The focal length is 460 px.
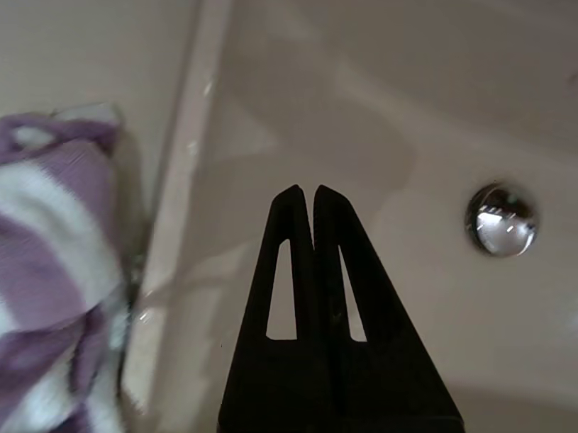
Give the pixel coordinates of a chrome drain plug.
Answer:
(500, 218)

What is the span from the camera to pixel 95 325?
0.776 ft

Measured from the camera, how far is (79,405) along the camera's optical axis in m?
0.225

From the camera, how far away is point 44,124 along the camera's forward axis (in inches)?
11.03

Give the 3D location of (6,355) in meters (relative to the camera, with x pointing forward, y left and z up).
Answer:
(0.200, 0.128, -0.063)

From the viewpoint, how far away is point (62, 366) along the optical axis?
21.5 cm

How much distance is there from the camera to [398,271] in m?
0.395

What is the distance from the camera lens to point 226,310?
1.085ft

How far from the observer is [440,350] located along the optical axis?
0.406 metres

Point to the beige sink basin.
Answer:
[523, 330]

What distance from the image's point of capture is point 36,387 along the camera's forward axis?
20.4cm
